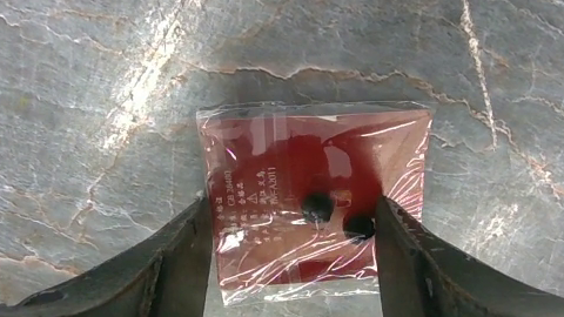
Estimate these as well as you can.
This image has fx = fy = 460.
The z-distance from the camera to the red packet located at (299,175) is 14 cm.
